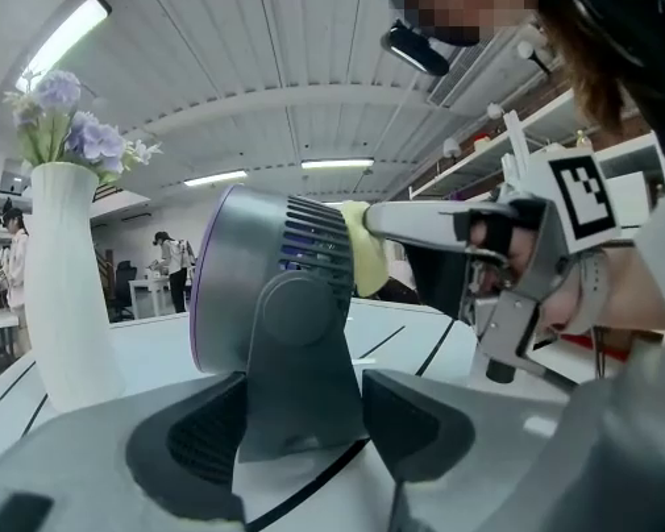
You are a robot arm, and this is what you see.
| pixel of the fan | (254, 273) |
| distance camera to pixel (271, 146) | 118.2 inches. |
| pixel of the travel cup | Can't see any travel cup. |
| Euclidean distance pixel (395, 424) to pixel (445, 175) | 109.9 inches. |
